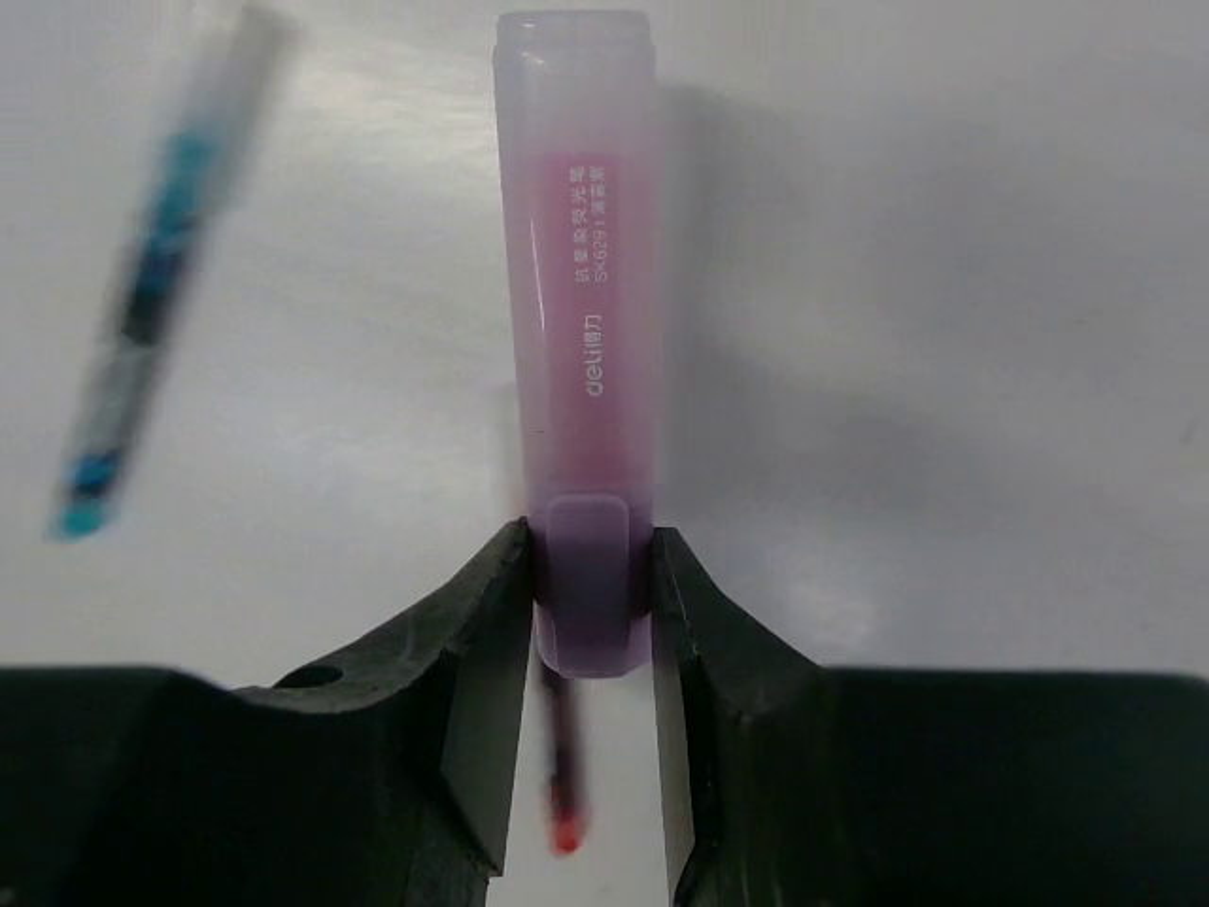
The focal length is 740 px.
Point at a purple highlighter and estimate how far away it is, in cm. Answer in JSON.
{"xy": [577, 102], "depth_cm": 10.7}
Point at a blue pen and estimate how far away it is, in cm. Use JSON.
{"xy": [240, 48], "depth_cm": 14.9}
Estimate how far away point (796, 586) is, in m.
0.184
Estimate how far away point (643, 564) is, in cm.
13.5
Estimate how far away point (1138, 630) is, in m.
0.183
